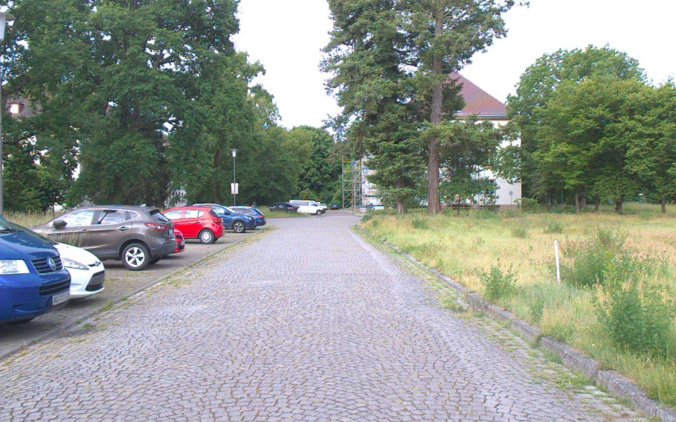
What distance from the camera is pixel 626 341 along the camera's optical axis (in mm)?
6073

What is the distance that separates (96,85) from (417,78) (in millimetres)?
31055

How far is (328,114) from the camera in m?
54.3

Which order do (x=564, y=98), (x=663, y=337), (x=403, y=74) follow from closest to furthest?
(x=663, y=337) < (x=403, y=74) < (x=564, y=98)

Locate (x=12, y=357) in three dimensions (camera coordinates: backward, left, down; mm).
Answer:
(-7580, 3720, 1598)

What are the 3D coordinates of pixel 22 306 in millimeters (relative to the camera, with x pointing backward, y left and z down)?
(-7989, 3807, 1098)

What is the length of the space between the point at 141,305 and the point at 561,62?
2716 inches

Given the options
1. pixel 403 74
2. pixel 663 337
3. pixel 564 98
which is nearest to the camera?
pixel 663 337

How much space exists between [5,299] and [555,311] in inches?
264

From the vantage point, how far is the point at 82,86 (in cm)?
5624

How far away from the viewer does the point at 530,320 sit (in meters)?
8.32

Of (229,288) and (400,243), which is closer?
(229,288)

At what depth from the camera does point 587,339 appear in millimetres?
6639

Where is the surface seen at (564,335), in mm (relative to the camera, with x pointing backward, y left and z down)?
(-7087, -2467, 1291)

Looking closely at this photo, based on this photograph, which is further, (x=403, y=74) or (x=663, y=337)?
(x=403, y=74)

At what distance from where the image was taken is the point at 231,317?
9312mm

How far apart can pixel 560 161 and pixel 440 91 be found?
12.5 m

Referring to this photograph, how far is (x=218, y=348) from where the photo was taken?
720 centimetres

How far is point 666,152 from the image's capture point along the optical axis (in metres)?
46.3

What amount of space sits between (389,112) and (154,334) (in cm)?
4442

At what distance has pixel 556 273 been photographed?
35.9ft

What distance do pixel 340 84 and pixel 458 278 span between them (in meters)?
36.9

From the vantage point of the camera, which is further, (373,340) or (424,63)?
(424,63)
